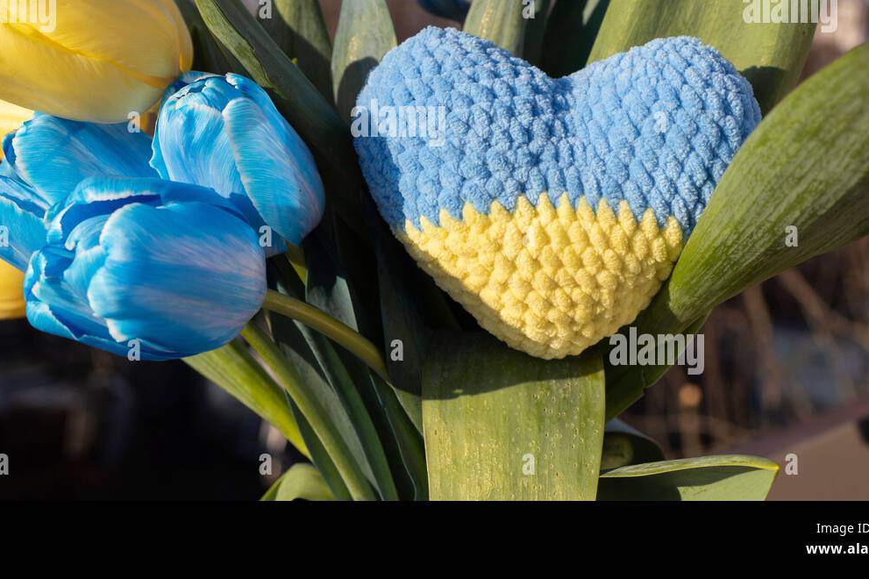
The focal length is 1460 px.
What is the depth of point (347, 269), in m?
0.391
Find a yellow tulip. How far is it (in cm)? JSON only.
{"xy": [59, 24], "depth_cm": 33.2}
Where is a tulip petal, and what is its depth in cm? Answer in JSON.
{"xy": [38, 74], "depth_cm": 33.4}
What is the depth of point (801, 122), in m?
0.309
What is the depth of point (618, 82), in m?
0.347
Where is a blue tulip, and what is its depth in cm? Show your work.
Position in the image: (146, 268)
Opposite edges: (29, 268), (264, 271)
Apparent span = √((264 - 29)² + (271 - 268)²) = 235 px
True span ≈ 5.0 cm
Distance from the camera = focal length × true span / apparent span = 1460 × 5.0 / 235 = 31.1 cm
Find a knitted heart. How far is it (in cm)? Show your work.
Position in the image: (546, 174)
Opposite edges: (365, 177), (724, 167)
Apparent span = √((724 - 365)² + (177 - 167)²) = 359 px
True span ≈ 8.4 cm
Distance from the camera = focal length × true span / apparent span = 1460 × 8.4 / 359 = 34.2 cm
